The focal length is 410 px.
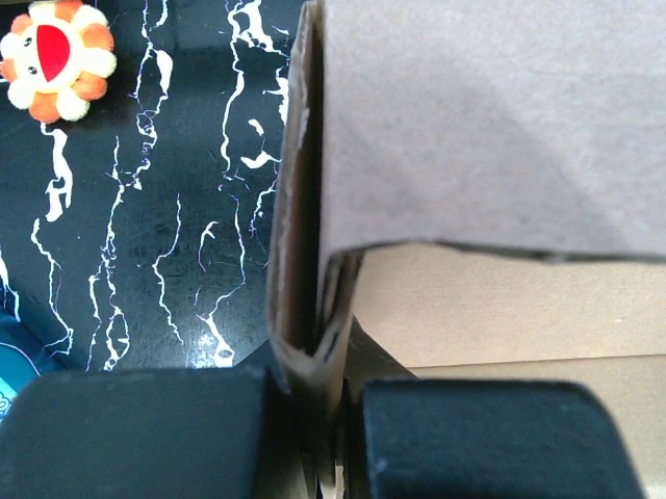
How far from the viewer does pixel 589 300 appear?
7.13 inches

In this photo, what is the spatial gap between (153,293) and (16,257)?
0.075 metres

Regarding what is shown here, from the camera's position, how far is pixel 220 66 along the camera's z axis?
9.24 inches

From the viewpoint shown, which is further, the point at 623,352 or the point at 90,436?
the point at 623,352

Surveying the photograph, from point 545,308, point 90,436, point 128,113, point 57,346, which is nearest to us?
point 90,436

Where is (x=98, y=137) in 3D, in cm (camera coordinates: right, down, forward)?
(-13.1, -6.4, 22.4)

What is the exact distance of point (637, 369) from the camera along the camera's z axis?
7.95 inches

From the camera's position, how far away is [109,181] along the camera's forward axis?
0.220 metres

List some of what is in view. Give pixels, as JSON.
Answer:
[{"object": "paper box", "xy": [312, 312]}]

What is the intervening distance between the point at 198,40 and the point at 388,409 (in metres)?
0.260

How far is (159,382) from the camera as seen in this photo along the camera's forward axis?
3.4 cm

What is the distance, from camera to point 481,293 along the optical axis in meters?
0.179

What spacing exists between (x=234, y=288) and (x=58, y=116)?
0.435ft

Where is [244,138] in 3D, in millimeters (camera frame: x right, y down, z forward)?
(-51, -65, 229)

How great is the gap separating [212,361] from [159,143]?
0.123 metres

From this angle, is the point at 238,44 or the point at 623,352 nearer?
the point at 623,352

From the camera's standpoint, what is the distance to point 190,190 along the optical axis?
22.2 centimetres

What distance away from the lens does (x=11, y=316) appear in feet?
0.677
